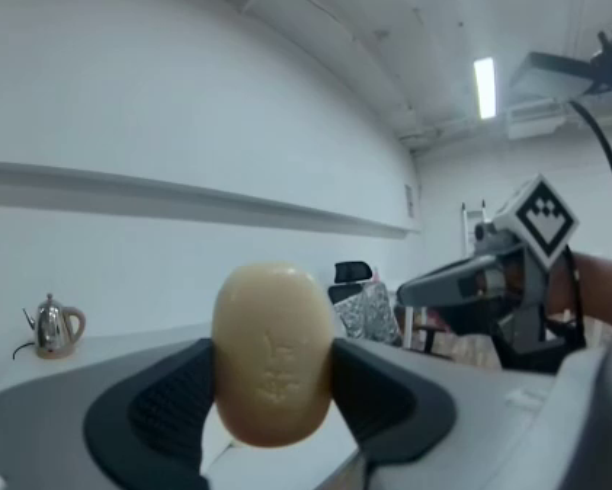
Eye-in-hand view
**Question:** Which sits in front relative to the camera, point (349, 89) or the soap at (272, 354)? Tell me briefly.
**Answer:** Of point (349, 89) and the soap at (272, 354), nearest the camera position is the soap at (272, 354).

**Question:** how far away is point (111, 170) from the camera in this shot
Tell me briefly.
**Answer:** Point (111, 170) lies at roughly 60.8 cm from the camera.

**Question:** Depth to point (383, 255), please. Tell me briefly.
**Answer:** Measured from the camera, point (383, 255) is 276.9 cm away.

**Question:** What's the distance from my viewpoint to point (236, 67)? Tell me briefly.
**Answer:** The depth of point (236, 67) is 107.2 cm.

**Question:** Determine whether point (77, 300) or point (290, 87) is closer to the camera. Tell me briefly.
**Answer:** Of point (77, 300) and point (290, 87), the shallower in depth is point (77, 300).

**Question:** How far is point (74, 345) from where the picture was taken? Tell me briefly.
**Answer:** Point (74, 345) lies at roughly 52.9 cm from the camera.

